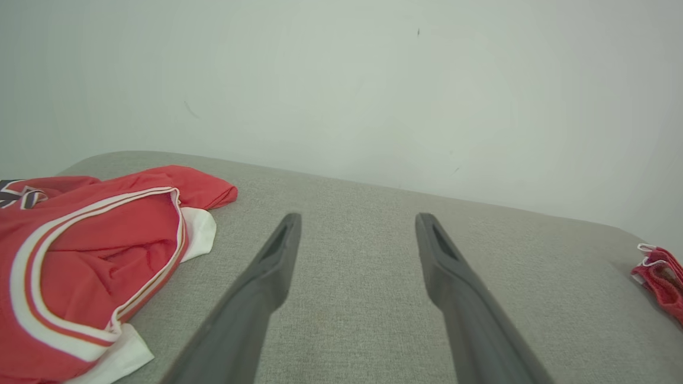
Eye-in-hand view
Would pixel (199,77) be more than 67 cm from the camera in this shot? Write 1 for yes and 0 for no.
0

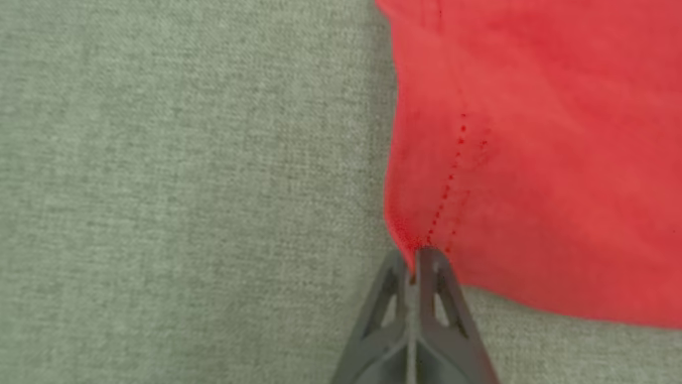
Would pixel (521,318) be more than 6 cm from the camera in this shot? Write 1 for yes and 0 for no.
1

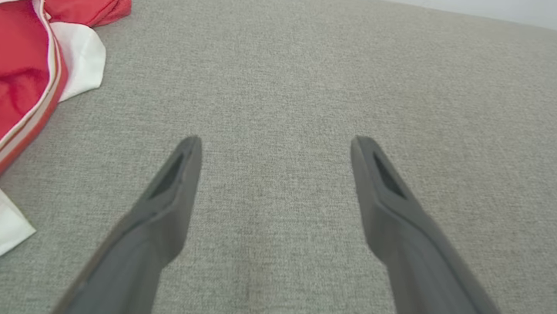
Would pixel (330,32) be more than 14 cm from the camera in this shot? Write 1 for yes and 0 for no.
1

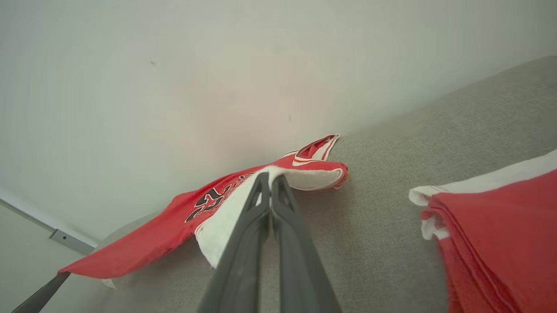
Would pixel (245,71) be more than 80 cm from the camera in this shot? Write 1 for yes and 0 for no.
0

